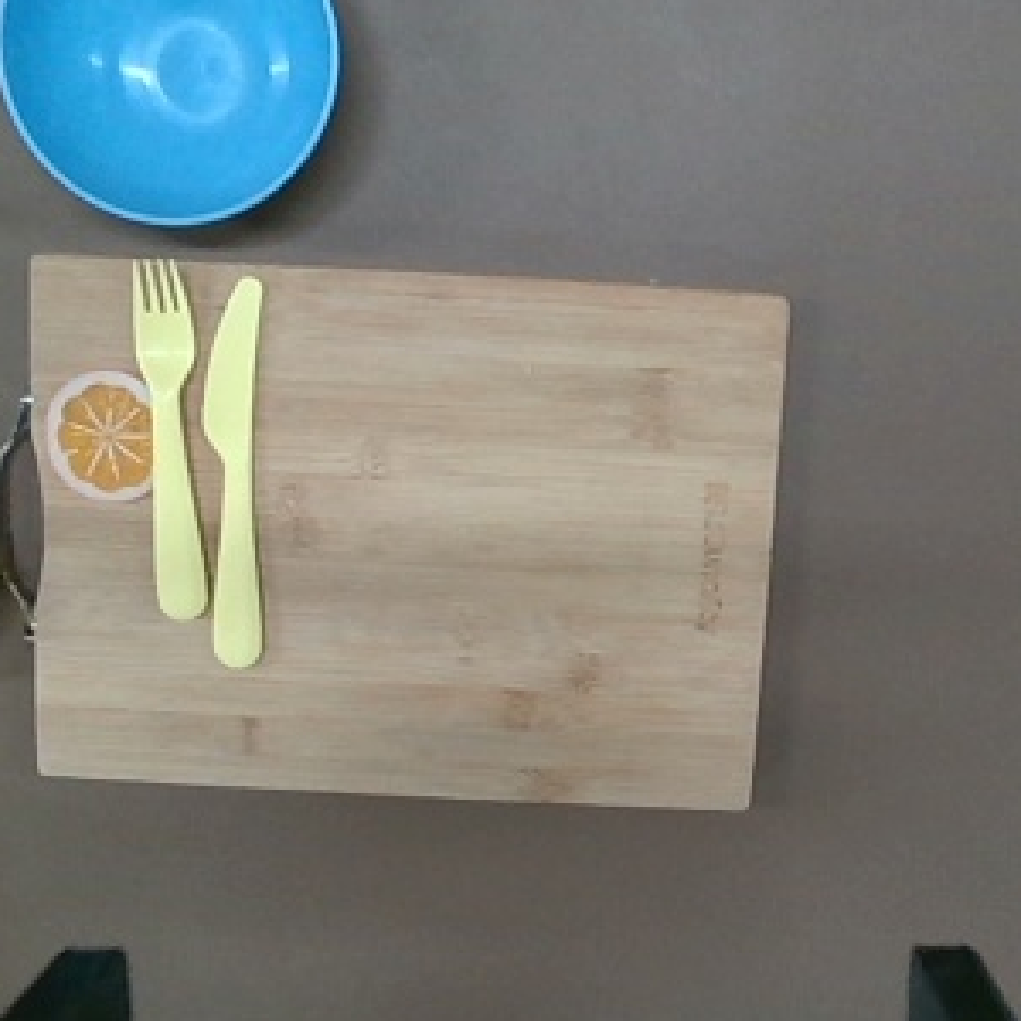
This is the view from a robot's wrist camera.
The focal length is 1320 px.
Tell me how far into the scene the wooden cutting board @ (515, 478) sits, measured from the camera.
roughly 23.1in

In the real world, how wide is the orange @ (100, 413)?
roughly 1.8in

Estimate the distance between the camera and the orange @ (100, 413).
roughly 22.7in

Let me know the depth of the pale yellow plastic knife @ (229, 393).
roughly 22.7in

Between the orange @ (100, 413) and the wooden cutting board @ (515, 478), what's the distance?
roughly 7.2in

